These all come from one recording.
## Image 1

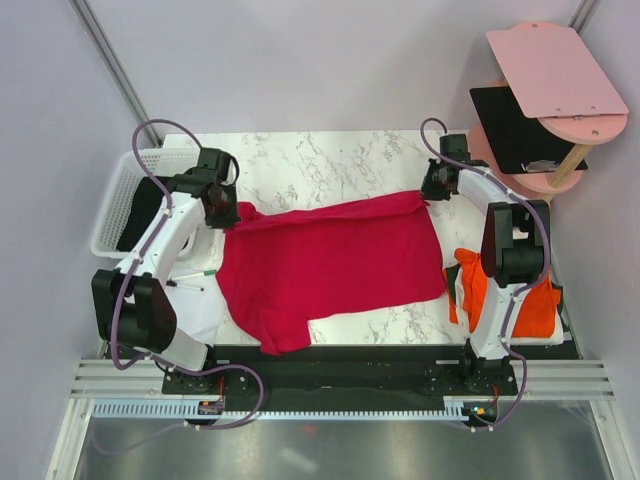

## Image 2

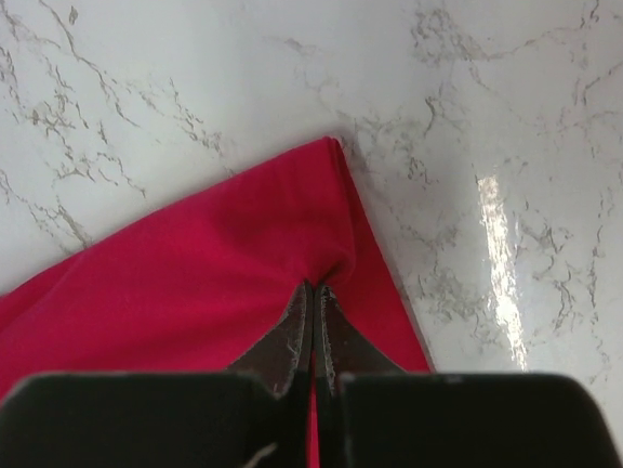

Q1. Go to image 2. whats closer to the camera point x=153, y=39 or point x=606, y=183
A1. Point x=606, y=183

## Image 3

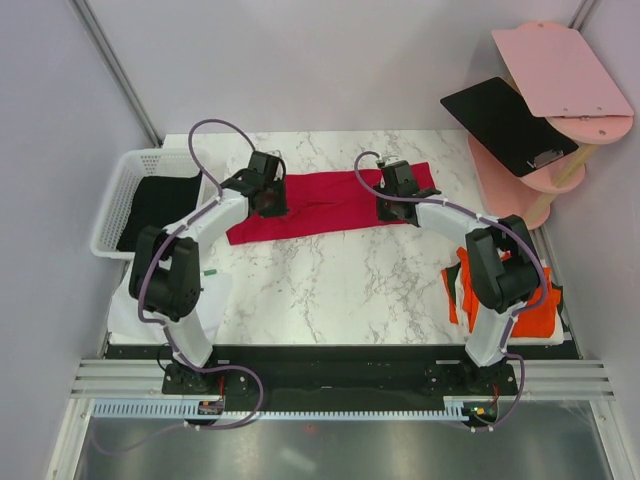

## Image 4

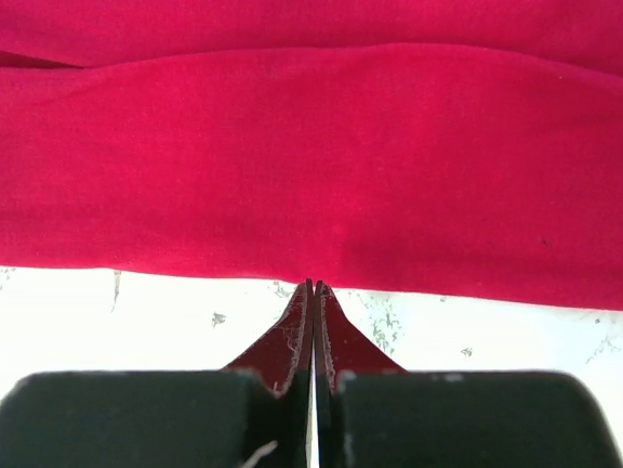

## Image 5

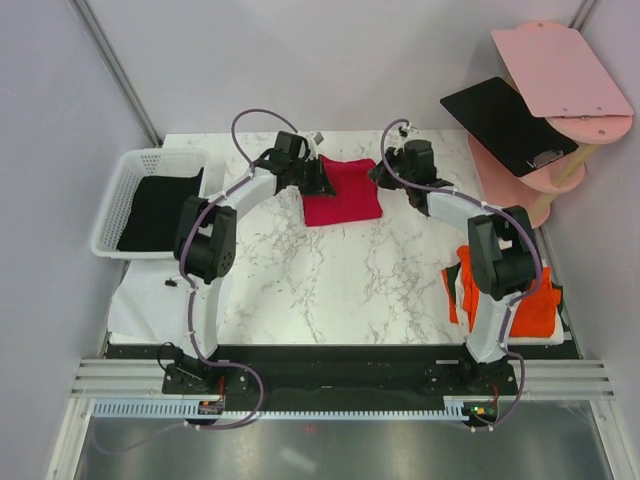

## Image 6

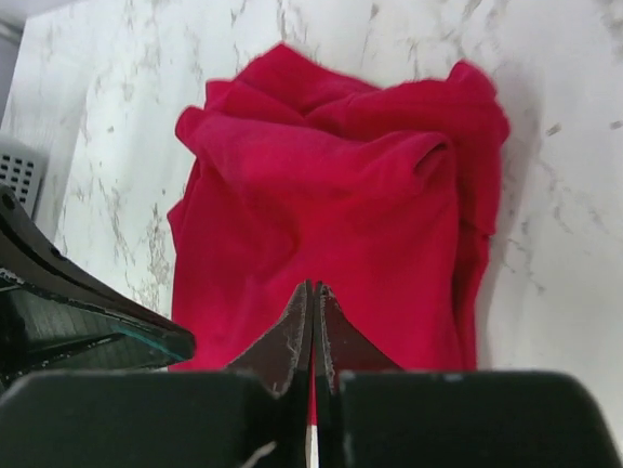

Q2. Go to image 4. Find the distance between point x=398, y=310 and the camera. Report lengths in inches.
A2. 8 inches

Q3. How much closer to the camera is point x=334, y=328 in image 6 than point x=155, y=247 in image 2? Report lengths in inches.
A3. 4 inches

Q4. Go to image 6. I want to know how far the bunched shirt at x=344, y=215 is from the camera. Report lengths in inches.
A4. 9 inches

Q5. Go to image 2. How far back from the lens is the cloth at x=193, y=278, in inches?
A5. 8 inches

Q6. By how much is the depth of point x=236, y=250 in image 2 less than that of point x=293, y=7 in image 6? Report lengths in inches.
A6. 6 inches

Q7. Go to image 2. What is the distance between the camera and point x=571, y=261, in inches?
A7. 6 inches

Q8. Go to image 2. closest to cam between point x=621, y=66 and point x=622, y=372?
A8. Point x=621, y=66

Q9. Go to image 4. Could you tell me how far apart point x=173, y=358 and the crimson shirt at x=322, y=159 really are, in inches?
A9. 5 inches

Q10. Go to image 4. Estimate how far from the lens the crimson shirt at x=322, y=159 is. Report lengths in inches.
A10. 7 inches

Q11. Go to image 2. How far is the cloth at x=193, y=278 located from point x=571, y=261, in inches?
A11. 6 inches

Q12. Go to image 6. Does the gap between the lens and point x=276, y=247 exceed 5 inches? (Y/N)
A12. Y

